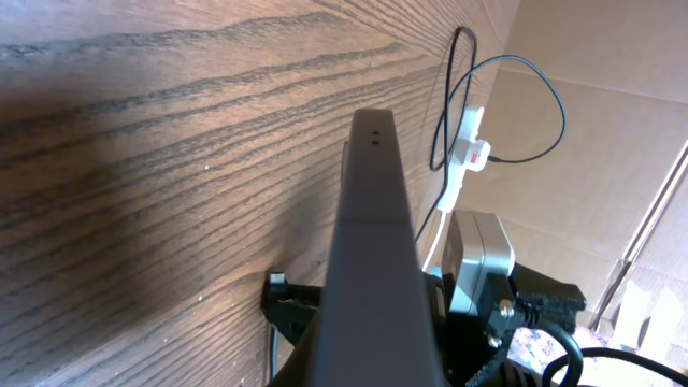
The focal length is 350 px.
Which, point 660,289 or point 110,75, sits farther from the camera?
point 660,289

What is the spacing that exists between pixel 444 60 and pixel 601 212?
730 millimetres

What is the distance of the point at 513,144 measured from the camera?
0.91 meters

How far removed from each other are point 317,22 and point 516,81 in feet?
2.87

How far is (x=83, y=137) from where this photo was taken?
87 mm

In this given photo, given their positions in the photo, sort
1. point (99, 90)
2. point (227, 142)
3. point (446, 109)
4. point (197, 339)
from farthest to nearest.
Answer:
point (446, 109), point (197, 339), point (227, 142), point (99, 90)

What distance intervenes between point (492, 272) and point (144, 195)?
0.14 meters

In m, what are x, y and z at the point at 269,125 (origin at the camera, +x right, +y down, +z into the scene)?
(-0.033, -0.030, 0.151)

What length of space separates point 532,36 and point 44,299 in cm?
101.1

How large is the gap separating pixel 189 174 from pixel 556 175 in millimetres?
963

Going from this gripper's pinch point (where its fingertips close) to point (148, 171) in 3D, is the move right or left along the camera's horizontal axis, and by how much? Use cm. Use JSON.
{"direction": "left", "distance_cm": 5.9}

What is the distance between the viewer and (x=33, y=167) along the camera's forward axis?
0.08 meters

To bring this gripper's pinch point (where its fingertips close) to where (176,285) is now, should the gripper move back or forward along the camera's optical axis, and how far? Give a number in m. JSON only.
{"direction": "forward", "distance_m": 0.037}

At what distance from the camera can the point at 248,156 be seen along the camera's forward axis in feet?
0.48

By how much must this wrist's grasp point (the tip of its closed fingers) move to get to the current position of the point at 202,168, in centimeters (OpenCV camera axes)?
(-5.0, -4.3, 3.0)

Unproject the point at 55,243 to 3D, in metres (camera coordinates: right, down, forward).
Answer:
(-0.075, 0.013, 0.089)

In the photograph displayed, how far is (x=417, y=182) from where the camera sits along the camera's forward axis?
17.94 inches

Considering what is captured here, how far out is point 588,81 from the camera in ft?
2.66

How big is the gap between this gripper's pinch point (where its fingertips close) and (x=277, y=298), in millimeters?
109

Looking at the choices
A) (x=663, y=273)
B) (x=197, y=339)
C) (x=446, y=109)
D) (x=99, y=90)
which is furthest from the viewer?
(x=663, y=273)

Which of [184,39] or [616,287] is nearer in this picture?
[184,39]

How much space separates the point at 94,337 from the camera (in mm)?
108

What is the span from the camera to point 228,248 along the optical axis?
153mm

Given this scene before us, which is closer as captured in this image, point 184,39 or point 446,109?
point 184,39

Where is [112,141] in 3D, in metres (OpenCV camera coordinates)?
(-0.063, -0.014, 0.094)

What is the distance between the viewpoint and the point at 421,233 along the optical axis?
24.81 inches

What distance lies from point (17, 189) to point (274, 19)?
97 millimetres
